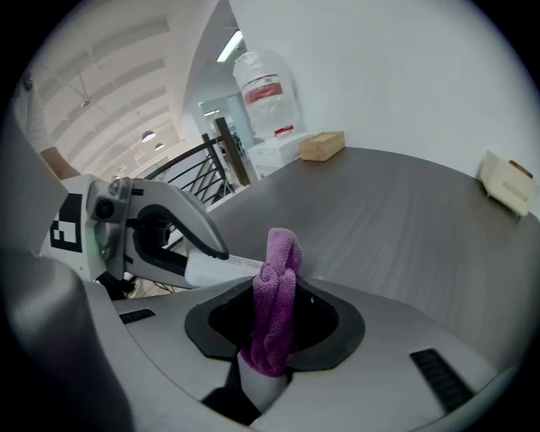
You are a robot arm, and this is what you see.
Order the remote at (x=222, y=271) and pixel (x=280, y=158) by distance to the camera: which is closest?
the remote at (x=222, y=271)
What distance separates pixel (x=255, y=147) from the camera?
67.5 centimeters
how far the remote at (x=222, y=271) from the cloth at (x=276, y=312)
5.4 centimeters
